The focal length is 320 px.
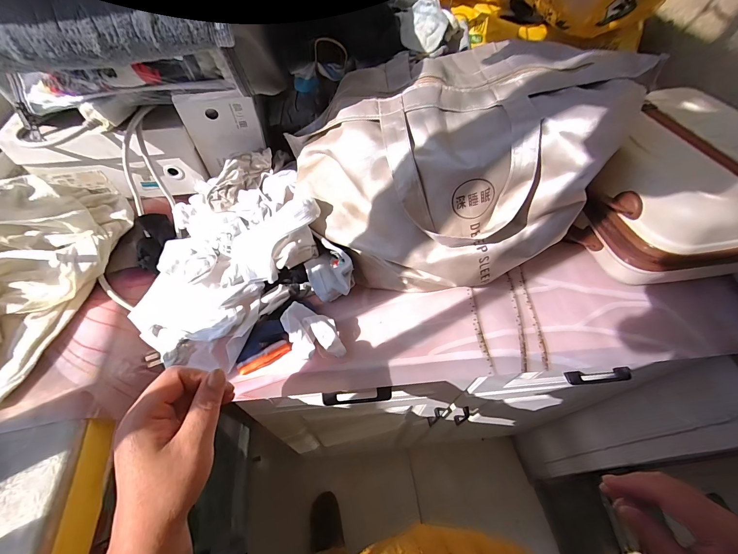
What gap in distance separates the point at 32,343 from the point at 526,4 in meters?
0.888

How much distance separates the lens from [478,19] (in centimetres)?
57.8

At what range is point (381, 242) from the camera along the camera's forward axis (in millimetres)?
418

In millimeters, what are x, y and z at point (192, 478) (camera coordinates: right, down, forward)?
(-128, 146, 235)

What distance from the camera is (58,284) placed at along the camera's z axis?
413 mm

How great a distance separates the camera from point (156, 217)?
0.508 metres

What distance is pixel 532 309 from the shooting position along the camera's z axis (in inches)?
18.70

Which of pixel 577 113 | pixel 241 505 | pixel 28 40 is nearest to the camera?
pixel 28 40

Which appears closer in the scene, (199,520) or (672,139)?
(672,139)

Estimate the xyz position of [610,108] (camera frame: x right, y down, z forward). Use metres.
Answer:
(0.269, -0.187, 0.361)

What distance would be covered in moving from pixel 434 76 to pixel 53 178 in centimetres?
58.6

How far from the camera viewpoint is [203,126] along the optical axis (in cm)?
48.8

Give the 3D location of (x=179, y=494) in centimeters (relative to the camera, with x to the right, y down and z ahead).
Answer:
(-13.5, 15.4, 23.0)

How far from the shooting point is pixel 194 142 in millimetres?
507

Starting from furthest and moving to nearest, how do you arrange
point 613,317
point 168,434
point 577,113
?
1. point 613,317
2. point 577,113
3. point 168,434

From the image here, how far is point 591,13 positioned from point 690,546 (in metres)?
0.679

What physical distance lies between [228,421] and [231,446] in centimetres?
8.2

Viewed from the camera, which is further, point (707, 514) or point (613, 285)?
point (613, 285)

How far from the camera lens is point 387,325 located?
1.497 ft

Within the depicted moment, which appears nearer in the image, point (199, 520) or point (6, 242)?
point (6, 242)

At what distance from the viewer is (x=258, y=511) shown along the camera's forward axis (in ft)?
3.721

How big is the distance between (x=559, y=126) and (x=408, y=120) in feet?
0.532

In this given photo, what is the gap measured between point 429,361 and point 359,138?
29.6 centimetres
